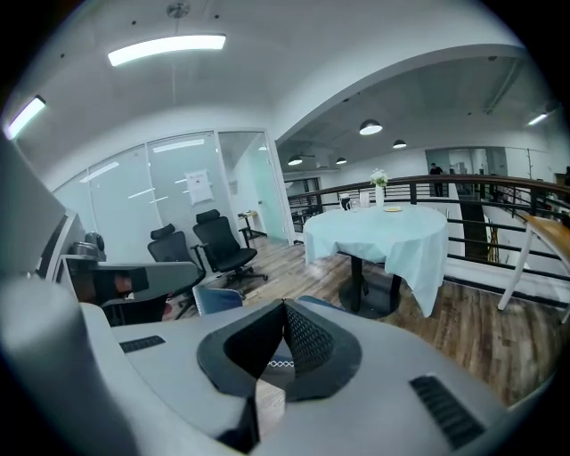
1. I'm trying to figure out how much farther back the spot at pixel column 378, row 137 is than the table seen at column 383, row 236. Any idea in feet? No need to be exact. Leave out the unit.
12
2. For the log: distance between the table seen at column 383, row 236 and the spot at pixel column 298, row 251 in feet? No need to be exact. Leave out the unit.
6
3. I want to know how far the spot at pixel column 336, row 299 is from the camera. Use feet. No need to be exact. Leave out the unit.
4
